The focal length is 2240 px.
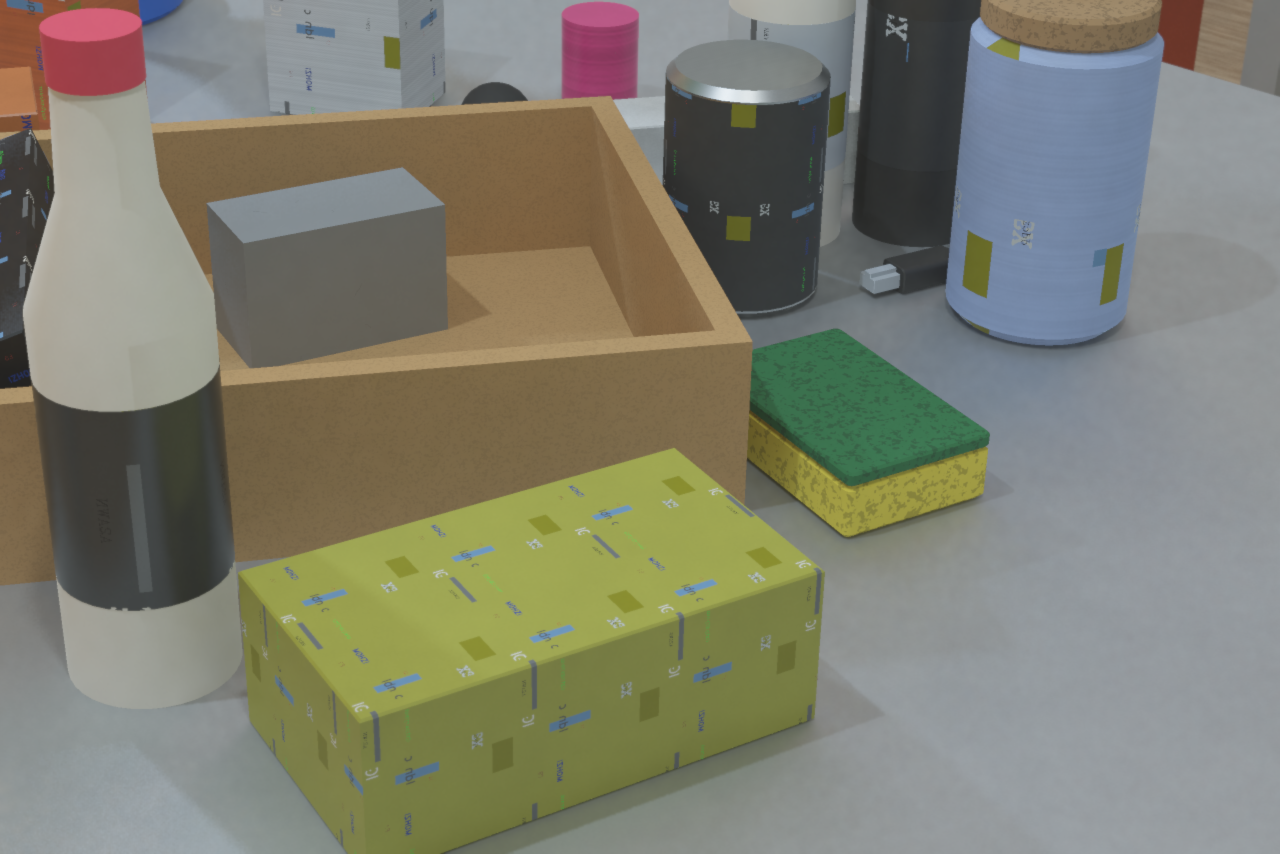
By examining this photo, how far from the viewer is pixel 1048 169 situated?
96.3cm

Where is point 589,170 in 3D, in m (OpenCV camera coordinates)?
(-0.024, -0.122, 1.067)

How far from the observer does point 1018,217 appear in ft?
3.209

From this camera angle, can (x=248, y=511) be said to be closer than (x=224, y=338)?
Yes

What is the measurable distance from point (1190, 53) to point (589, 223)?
4.354 ft

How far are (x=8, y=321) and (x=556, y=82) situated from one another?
0.533m

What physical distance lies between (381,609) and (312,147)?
381mm

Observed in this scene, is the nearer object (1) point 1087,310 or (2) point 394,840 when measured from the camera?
(2) point 394,840

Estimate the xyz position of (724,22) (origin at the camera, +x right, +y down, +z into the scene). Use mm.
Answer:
(52, -250, 1386)

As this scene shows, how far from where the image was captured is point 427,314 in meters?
0.996

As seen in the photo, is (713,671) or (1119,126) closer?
(713,671)

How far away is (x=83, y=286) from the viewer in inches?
27.11

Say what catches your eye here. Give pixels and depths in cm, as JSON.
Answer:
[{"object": "box", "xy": [527, 653], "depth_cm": 68.7}, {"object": "can", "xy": [750, 166], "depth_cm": 98.7}]

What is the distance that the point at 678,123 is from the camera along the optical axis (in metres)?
0.996

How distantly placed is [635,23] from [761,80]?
241 mm

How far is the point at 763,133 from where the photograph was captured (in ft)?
3.216

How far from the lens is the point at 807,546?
85.8cm

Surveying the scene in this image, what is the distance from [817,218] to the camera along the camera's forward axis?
1.024m
